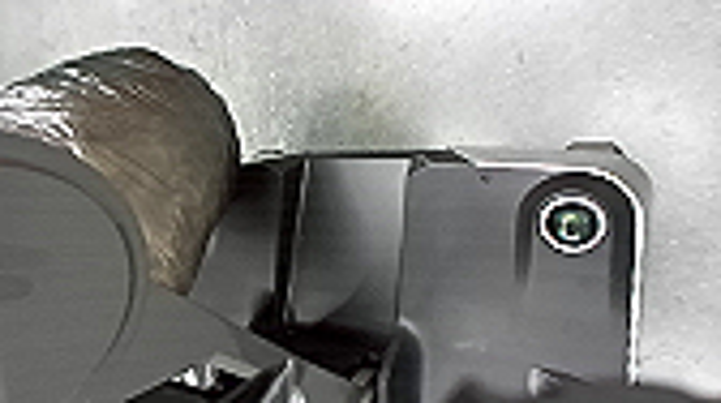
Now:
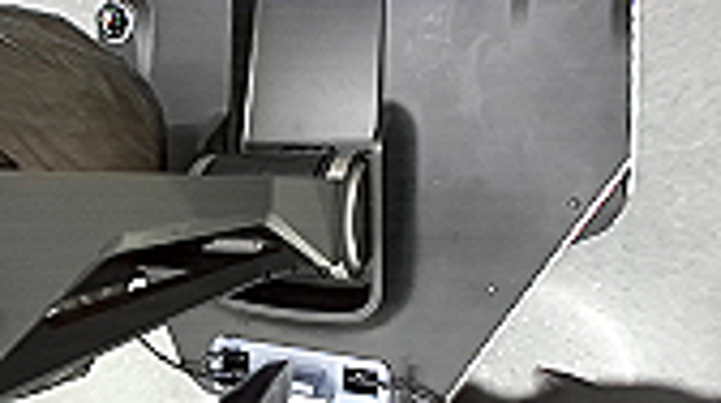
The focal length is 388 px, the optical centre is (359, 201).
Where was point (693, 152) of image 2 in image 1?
out of view
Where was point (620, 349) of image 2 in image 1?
out of view
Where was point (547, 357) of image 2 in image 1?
out of view
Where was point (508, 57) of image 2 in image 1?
[508, 313]
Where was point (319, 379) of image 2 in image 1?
out of view
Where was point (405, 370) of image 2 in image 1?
out of view
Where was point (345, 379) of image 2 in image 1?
out of view
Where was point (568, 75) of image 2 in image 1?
[564, 343]
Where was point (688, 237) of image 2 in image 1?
out of view
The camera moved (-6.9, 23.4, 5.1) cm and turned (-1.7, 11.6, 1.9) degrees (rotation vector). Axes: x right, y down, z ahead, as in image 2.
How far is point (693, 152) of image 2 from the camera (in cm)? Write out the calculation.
Same point in image 1: out of view, so can't triangulate
Depth ≈ 56.6 cm
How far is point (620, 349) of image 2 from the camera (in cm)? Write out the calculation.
Same point in image 1: out of view, so can't triangulate
Depth ≈ 63.7 cm
